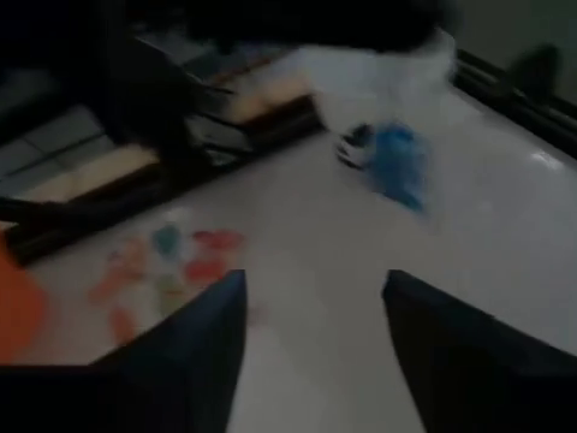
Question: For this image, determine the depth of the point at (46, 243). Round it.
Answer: 0.48 m

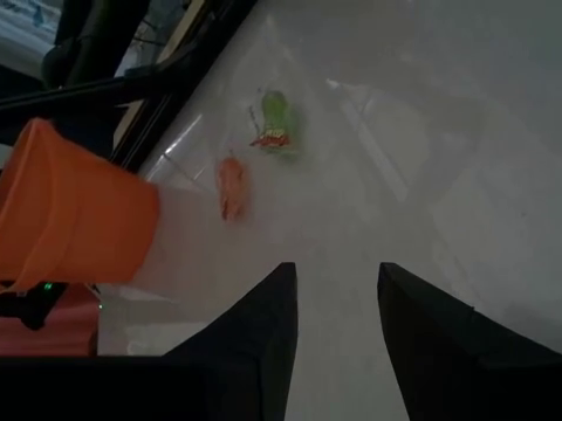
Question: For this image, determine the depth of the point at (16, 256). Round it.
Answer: 0.30 m

